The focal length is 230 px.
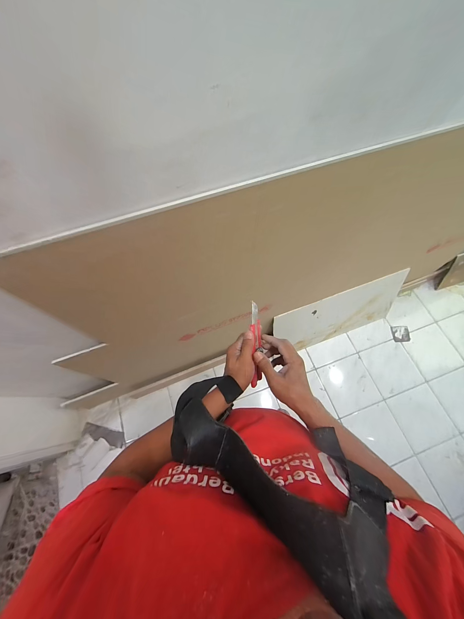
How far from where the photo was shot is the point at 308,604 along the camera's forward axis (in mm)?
161

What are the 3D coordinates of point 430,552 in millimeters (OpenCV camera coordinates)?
(175, 214, 204)

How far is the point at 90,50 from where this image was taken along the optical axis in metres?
0.25

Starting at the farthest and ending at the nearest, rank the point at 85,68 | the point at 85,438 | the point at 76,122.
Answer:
the point at 85,438, the point at 76,122, the point at 85,68

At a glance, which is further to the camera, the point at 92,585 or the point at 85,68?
the point at 85,68

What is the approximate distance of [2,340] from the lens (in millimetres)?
592

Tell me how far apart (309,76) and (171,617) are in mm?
592

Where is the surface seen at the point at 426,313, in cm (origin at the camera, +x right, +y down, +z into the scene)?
(125.1, 2.3, 148.9)

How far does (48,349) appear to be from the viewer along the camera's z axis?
0.70 m

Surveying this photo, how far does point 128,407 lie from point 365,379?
140.1 centimetres

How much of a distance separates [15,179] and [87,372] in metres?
1.06

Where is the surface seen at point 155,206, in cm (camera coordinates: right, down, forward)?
(-13.6, -18.3, 41.1)

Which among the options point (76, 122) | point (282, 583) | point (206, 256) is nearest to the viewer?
point (282, 583)

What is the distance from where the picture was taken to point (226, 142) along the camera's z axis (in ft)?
1.22

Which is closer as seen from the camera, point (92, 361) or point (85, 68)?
point (85, 68)

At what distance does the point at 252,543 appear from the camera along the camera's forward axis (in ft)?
0.62

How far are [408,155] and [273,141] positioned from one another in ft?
4.48

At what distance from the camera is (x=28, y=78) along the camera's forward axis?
0.26 m

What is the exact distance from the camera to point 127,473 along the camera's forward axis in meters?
0.36

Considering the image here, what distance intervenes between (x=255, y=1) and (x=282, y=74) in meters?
0.08

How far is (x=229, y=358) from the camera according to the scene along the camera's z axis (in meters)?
0.45

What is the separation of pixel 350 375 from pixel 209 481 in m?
1.40

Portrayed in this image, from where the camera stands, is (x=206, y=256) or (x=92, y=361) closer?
(x=206, y=256)
